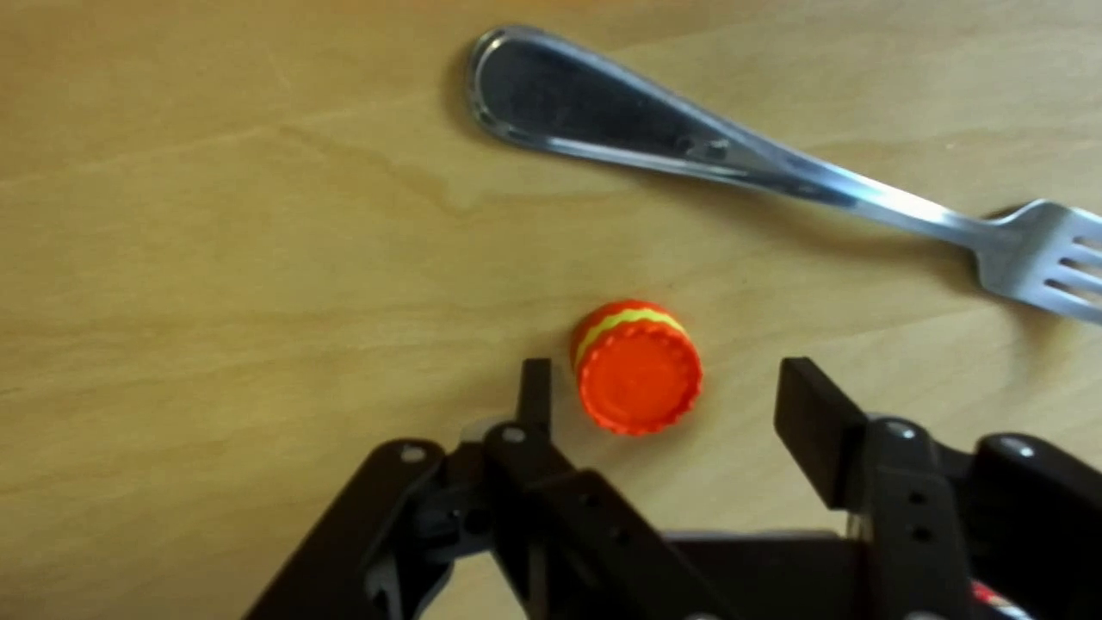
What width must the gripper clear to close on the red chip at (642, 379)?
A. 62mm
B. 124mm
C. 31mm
C. 31mm
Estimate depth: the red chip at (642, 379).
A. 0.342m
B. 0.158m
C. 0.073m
B. 0.158m
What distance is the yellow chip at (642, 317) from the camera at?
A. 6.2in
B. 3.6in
A. 6.2in
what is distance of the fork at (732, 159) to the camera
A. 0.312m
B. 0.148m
B. 0.148m
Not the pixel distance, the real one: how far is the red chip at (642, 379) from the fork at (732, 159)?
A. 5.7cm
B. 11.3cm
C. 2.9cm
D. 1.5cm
A. 5.7cm
